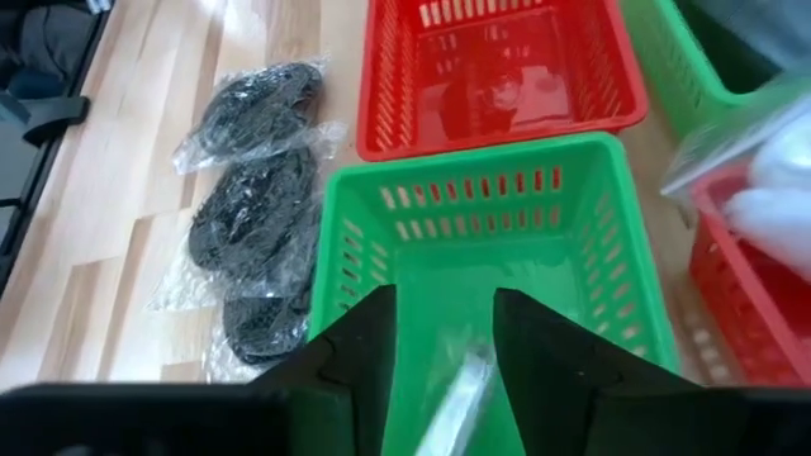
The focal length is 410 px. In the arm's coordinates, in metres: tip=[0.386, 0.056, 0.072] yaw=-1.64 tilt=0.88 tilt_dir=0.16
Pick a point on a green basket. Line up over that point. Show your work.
Green basket: pixel (499, 227)
Where the gripper would land: (478, 354)
Offset right in the picture ≈ 0.015 m
Offset up in the picture ≈ 0.056 m
Picture right, in the arm's axes = (cos(yaw), sin(yaw)) = (cos(-1.64), sin(-1.64)) = (-0.069, -0.998)
Picture up, in the arm's axes = (-sin(yaw), cos(yaw)) = (0.998, -0.069)
Move = offset right × picture right + offset up × picture up = 0.015 × (-0.069, -0.998) + 0.056 × (0.998, -0.069) = (0.055, -0.019) m
Goal = tip + move = (0.386, 0.056) + (0.055, -0.019) = (0.441, 0.037) m
Distance to move = √(0.055² + (-0.019)²) = 0.058 m
Lined up before moving (within 0.02 m)? 0.058 ≥ 0.02, so no
